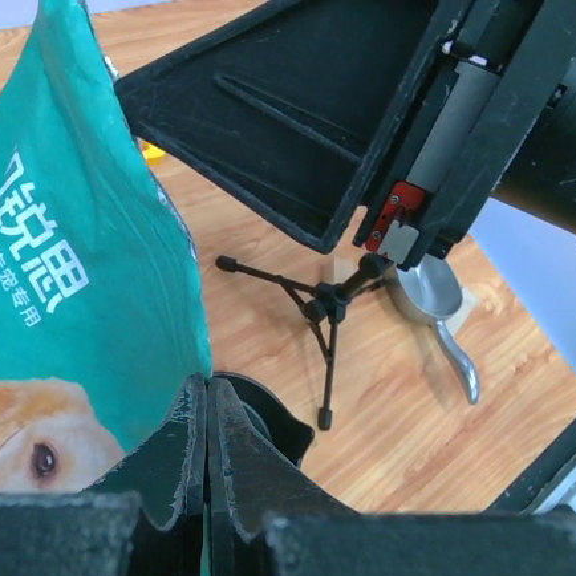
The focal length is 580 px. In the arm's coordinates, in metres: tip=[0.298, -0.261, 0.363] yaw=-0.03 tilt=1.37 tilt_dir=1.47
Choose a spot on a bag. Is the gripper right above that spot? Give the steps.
Bag: pixel (48, 345)
Where the gripper would land: (72, 536)
Gap right in the picture ~ -0.040 m
Gap up in the picture ~ 0.035 m
Picture right, in the arm's axes = (cos(yaw), sin(yaw)) = (cos(-0.03), sin(-0.03)) = (1.000, -0.030)
Picture up, in the arm's axes = (-sin(yaw), cos(yaw)) = (0.030, 1.000)
Move = gap right * picture right + gap up * picture up = -0.040 * (1.000, -0.030) + 0.035 * (0.030, 1.000) = (-0.039, 0.036) m
New position = tip + move = (0.298, -0.261) + (-0.039, 0.036) = (0.259, -0.225) m
Length of the move = sqrt((-0.039)**2 + 0.036**2) = 0.053 m
Lined up (within 0.02 m)? 0.053 >= 0.02, so no
